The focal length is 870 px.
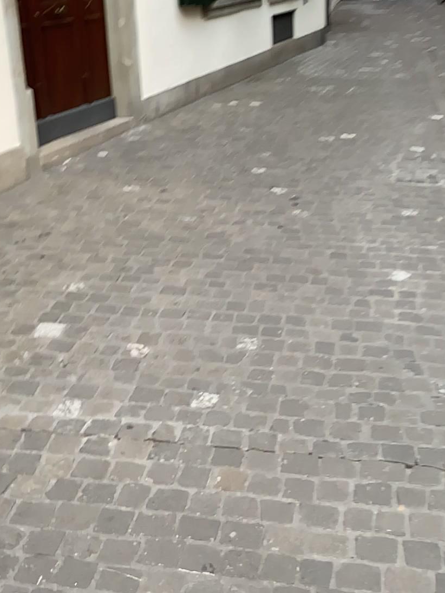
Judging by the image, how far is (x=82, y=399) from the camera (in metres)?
2.94

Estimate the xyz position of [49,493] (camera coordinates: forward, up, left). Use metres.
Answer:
(2.47, -0.55, 0.48)

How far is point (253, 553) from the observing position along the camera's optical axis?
7.37ft

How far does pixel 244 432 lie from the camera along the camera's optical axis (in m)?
2.75

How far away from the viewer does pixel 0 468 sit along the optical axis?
8.46 feet

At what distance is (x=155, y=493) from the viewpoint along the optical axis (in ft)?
8.13

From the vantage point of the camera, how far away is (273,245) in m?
4.24

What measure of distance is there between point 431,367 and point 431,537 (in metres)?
0.92

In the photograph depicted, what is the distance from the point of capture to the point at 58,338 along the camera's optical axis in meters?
3.36

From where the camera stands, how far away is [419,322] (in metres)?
3.45

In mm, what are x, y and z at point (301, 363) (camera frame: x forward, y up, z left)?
(3152, -236, -283)

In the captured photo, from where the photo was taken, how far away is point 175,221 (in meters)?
4.57

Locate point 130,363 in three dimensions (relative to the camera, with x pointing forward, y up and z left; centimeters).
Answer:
(318, -24, 33)
